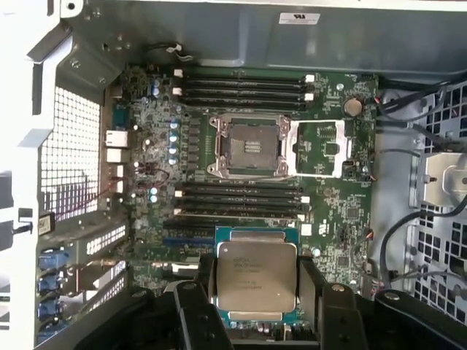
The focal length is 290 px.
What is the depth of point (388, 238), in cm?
34.7
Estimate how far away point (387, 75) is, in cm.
33.6
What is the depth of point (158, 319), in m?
0.099
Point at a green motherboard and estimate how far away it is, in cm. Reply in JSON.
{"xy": [237, 147], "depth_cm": 33.6}
